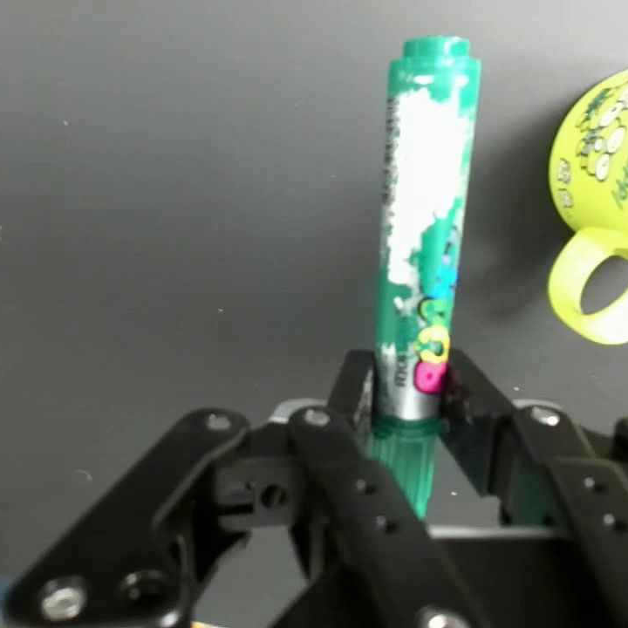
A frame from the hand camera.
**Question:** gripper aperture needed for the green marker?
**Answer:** 17 millimeters

